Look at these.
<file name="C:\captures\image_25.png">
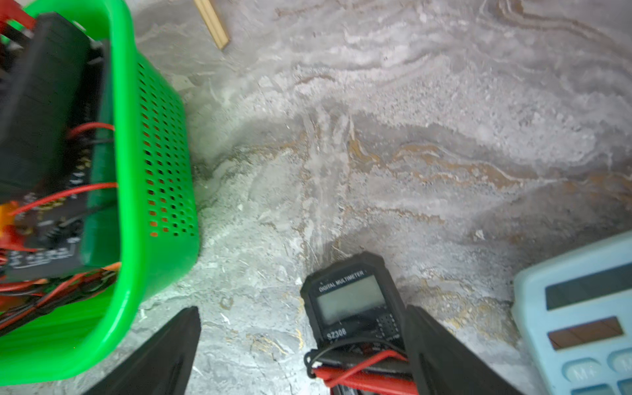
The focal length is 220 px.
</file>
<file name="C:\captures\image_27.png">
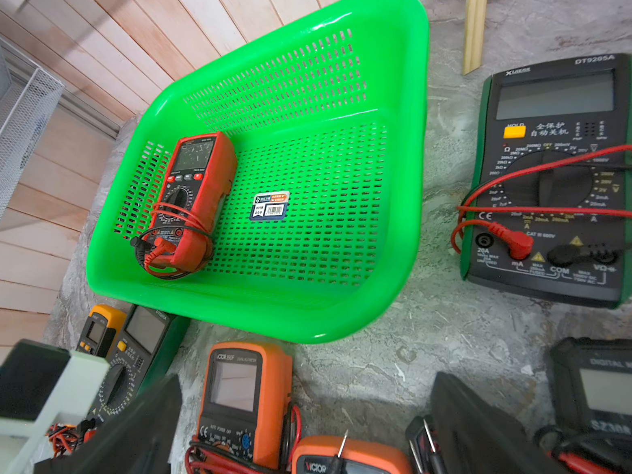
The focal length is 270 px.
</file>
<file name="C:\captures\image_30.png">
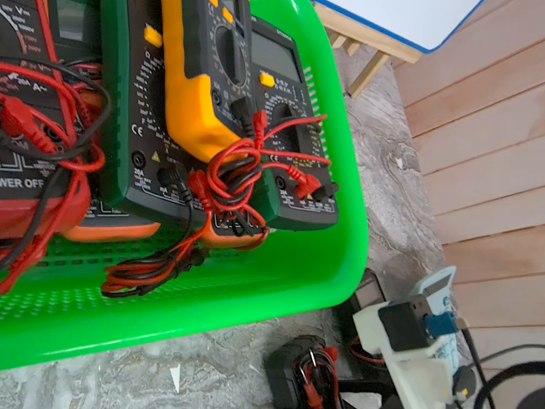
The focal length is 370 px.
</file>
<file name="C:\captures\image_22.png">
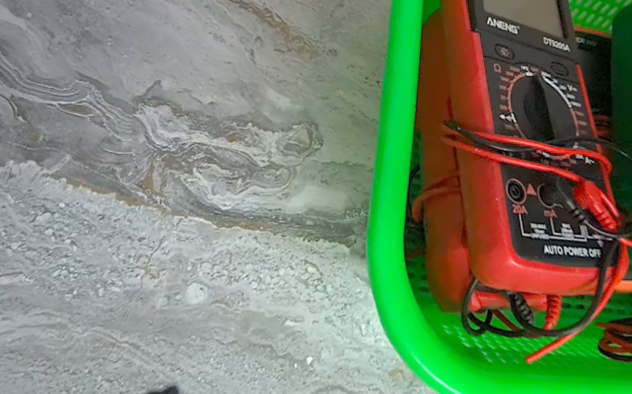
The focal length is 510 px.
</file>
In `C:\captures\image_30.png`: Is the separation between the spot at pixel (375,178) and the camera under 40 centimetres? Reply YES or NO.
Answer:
NO
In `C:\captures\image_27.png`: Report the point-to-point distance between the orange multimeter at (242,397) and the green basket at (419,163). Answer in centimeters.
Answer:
approximately 20.9 centimetres
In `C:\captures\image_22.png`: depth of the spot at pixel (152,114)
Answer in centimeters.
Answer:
approximately 30.9 centimetres
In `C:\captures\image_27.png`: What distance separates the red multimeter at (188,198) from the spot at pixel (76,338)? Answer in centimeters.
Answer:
approximately 35.6 centimetres
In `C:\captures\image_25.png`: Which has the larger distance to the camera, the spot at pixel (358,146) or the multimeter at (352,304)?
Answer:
the spot at pixel (358,146)
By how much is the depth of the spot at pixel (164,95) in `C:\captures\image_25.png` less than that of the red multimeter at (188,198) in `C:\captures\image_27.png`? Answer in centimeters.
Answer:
12.0 centimetres
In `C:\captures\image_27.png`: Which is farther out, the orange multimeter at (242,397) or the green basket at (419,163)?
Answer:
the orange multimeter
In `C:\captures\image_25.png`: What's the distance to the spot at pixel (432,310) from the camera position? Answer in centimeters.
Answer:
approximately 16.5 centimetres
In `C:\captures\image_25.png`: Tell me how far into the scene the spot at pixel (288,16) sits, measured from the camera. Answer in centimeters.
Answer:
approximately 23.2 centimetres
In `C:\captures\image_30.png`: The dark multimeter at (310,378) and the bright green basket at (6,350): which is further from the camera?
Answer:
the dark multimeter
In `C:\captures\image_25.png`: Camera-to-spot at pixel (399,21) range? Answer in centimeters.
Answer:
approximately 20.0 centimetres
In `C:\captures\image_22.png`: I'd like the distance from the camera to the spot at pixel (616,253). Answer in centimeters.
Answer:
approximately 22.8 centimetres
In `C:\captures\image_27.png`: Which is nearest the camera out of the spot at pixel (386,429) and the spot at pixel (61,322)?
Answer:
the spot at pixel (386,429)
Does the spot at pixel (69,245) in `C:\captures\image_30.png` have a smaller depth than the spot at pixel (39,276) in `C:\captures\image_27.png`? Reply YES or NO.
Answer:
YES
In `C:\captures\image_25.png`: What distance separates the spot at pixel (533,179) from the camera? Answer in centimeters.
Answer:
approximately 15.9 centimetres
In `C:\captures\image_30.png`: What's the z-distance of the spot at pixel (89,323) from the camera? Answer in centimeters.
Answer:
approximately 14.7 centimetres
